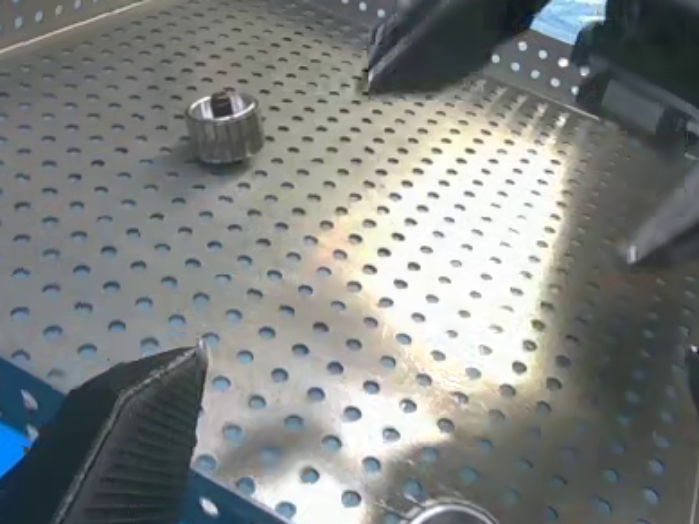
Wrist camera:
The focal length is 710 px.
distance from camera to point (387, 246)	32.2 cm
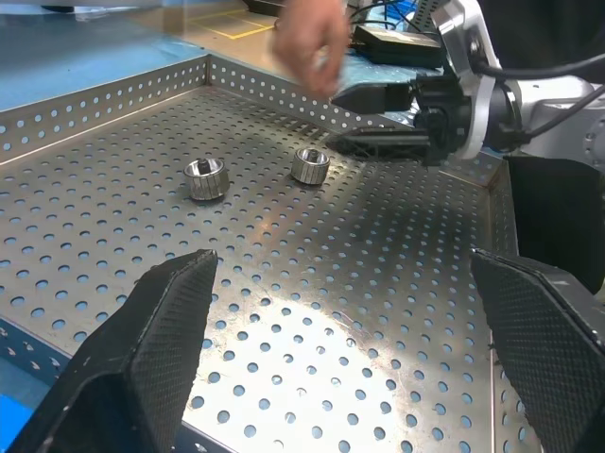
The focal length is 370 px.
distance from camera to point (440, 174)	43.2 cm
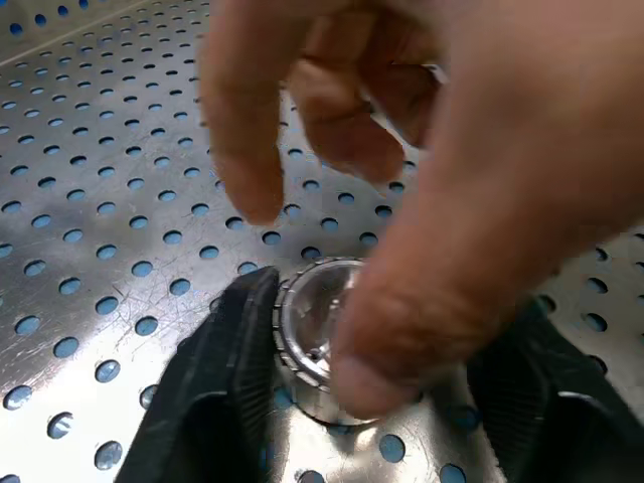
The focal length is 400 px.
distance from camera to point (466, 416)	9.7 cm
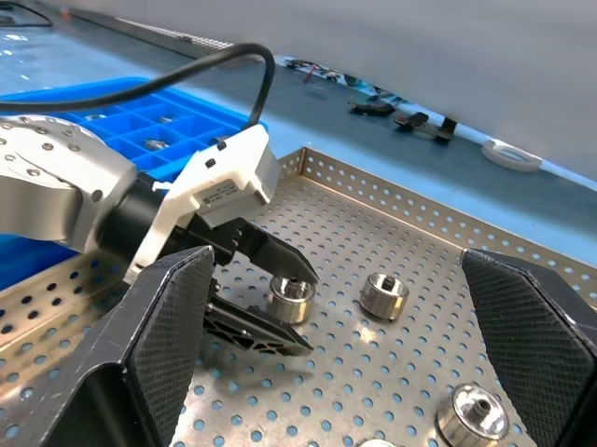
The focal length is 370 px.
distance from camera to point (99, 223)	19.1 cm
